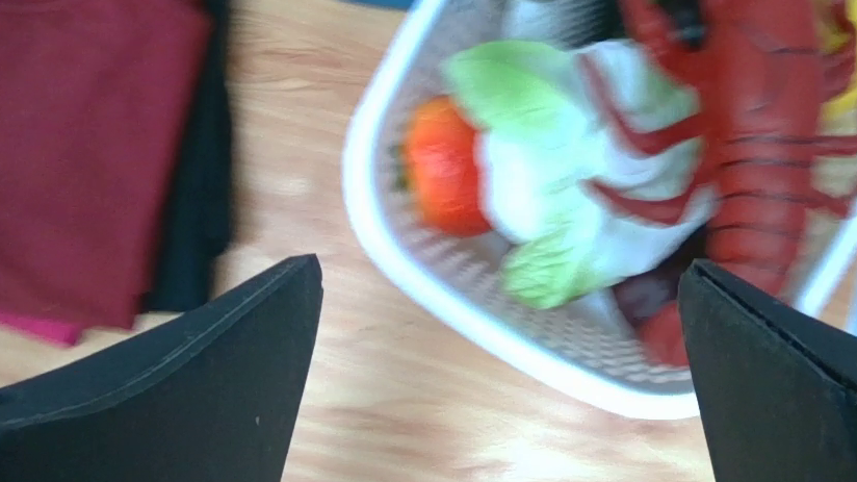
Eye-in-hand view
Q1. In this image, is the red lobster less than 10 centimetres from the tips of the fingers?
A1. No.

